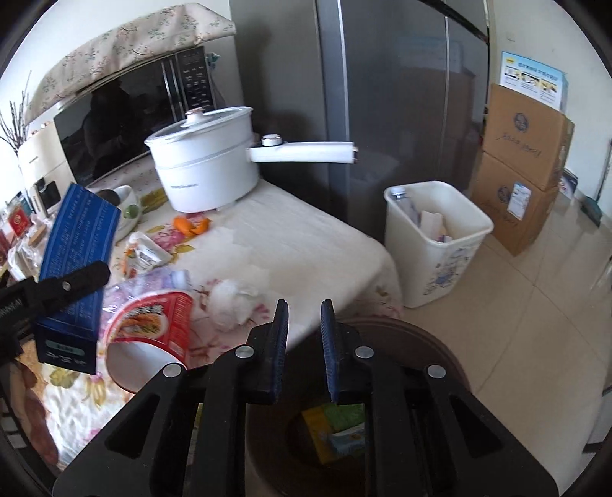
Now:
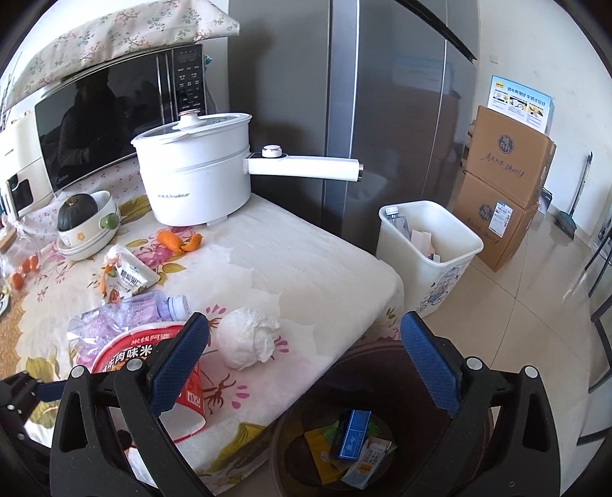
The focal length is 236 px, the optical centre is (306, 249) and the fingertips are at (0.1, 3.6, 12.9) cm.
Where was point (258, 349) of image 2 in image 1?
[237, 313]
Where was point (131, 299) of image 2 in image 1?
[144, 274]
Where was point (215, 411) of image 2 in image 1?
[201, 365]
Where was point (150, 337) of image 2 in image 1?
[152, 301]
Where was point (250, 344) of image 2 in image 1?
[230, 308]
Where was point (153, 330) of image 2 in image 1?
[156, 296]
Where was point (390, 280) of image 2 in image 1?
[377, 257]
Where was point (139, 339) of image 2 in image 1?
[144, 303]
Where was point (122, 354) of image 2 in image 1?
[129, 314]
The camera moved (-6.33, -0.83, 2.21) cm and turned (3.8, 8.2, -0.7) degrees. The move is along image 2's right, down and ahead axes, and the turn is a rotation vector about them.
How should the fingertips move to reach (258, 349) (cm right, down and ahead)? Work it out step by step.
Same point in image 1: (237, 313)
Lens distortion: small
Corrected for the turn = (237, 313) rotated by (-3.8, -8.2, 0.7) degrees = (196, 333)
Shift in x = 196 - 258 = -62 px
Pixels from centre = 196 - 306 = -110 px
Depth = (focal length × move right - pixels from centre × move ahead) / shift = (236 × (-6.33) - (-110) × 2.21) / (-62) = (-1493.88 - (-243.1)) / (-62) = -1250.78 / (-62) = 20.2 cm
Right of the camera ≈ -4.4 cm
Down from the camera ≈ 9.2 cm
From the fingertips = (right, down, depth) - fingertips = (-4.4, 9.2, 20.2) - (0.1, 3.6, 12.9) = (-4.5, 5.6, 7.3) cm
Is that point where the fingertips would close? no
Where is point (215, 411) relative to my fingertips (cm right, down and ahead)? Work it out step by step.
Same point in image 1: (201, 365)
Lens distortion: noticeable, but triangulation still works here
Corrected for the turn = (201, 365) rotated by (-3.8, -8.2, 0.7) degrees = (151, 394)
Shift in x = 151 - 215 = -64 px
Pixels from centre = 151 - 306 = -155 px
Depth = (focal length × move right - pixels from centre × move ahead) / shift = (236 × (-6.33) - (-155) × 2.21) / (-64) = (-1493.88 - (-342.55)) / (-64) = -1151.33 / (-64) = 18.0 cm
Right of the camera ≈ -8.9 cm
Down from the camera ≈ 16.0 cm
From the fingertips = (right, down, depth) - fingertips = (-8.9, 16.0, 18.0) - (0.1, 3.6, 12.9) = (-9.0, 12.4, 5.1) cm
Is that point where the fingertips would close? no
